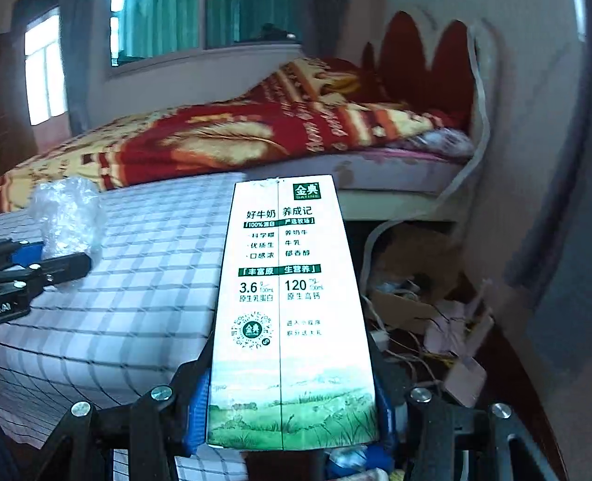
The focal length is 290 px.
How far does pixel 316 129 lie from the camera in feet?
2.31

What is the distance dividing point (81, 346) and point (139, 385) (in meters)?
0.09

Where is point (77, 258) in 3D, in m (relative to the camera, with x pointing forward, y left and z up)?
(0.156, 0.151, -0.009)

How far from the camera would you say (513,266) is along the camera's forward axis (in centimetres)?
47.4

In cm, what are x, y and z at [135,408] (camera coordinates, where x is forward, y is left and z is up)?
(5.9, 4.4, -4.5)

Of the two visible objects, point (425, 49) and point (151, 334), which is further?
point (425, 49)

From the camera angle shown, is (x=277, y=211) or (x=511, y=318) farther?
(x=511, y=318)

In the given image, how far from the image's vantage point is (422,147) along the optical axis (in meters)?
0.74

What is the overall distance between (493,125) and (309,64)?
3.716 ft

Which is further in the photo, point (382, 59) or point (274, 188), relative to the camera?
point (382, 59)

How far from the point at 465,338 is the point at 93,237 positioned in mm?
903

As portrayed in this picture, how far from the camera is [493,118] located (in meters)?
0.68

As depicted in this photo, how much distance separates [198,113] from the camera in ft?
3.51

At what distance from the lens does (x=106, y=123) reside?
169.1 cm

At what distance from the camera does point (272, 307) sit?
0.320 feet

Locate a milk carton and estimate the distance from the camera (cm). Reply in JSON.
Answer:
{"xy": [291, 307], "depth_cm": 9.7}

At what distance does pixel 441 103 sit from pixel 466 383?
920 millimetres

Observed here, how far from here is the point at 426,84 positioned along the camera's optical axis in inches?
37.30
